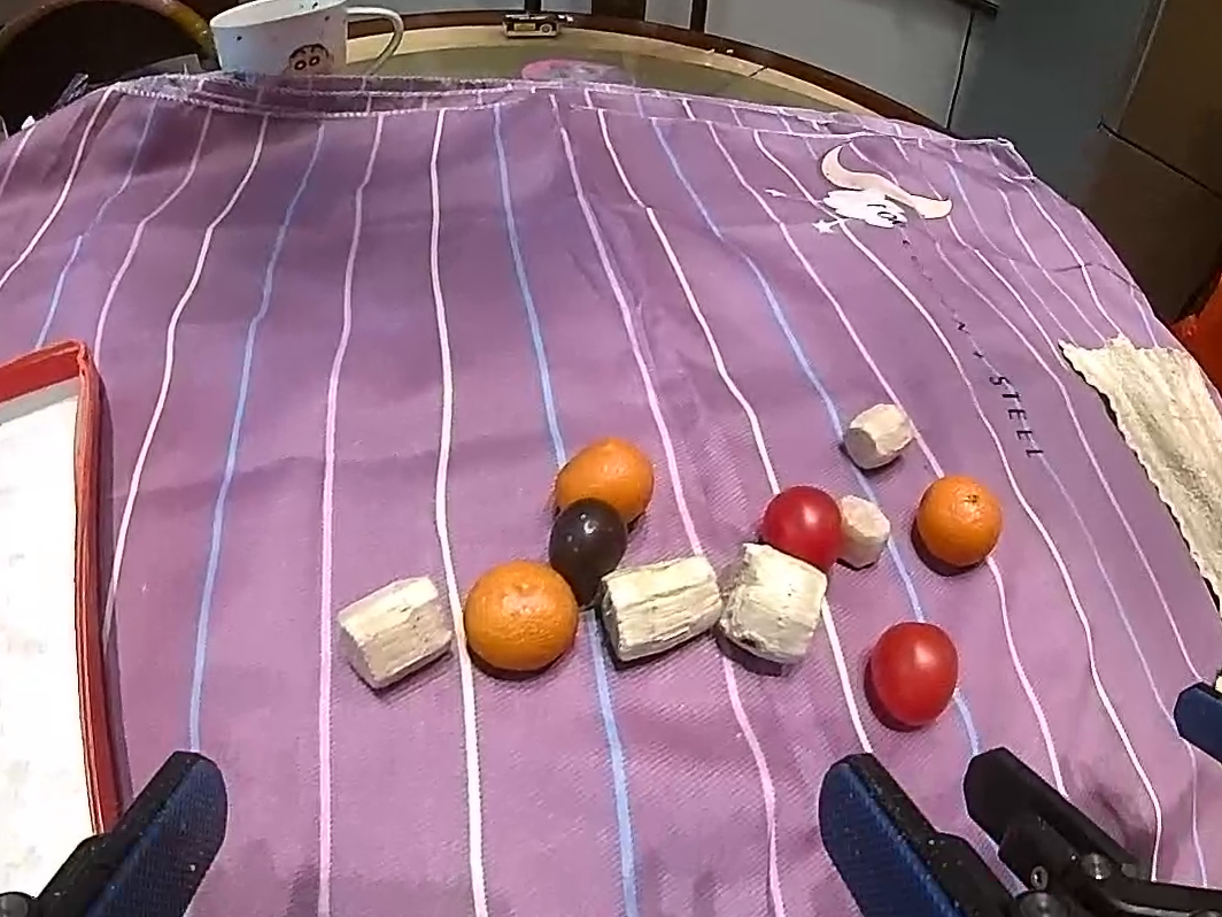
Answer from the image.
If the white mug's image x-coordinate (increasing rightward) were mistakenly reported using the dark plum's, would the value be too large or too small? Too large.
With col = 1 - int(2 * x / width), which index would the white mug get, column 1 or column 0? Column 1.
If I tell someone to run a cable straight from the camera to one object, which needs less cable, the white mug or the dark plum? The dark plum.
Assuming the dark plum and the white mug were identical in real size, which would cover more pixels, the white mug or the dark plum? The dark plum.
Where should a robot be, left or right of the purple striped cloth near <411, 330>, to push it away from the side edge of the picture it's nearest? Left.
